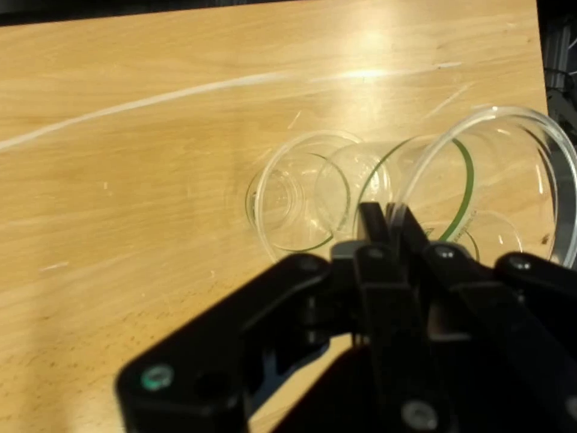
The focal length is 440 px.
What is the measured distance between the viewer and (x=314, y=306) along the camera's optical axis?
118mm

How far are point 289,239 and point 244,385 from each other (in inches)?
11.19

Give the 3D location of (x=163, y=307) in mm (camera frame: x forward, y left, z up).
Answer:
(337, 94, -68)

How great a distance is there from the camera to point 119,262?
32.3 centimetres

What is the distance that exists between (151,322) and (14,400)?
95mm

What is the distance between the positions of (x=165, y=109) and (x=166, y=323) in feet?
0.52

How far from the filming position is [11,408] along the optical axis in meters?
0.30

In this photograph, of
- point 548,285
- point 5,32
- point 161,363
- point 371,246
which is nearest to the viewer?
point 161,363

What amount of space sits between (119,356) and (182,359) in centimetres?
27.2

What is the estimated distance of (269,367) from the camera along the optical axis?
0.349ft

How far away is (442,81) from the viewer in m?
0.42

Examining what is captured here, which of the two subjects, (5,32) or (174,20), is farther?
(174,20)

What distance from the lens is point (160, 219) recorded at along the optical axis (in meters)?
0.33

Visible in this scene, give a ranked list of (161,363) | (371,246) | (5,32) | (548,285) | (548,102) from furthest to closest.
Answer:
(548,102)
(5,32)
(371,246)
(548,285)
(161,363)

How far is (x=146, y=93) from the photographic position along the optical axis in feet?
1.05

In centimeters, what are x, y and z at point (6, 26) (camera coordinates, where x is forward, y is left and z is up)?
(30.0, 18.3, 12.4)

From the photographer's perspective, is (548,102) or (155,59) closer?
(155,59)

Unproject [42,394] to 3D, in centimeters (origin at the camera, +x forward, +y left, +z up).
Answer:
(31.0, 16.6, -12.1)

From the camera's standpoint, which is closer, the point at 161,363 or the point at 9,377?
the point at 161,363

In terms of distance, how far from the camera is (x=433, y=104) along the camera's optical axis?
0.42 meters

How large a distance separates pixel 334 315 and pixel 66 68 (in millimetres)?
268

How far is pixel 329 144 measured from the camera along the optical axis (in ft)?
1.25

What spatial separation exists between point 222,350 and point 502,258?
0.268ft
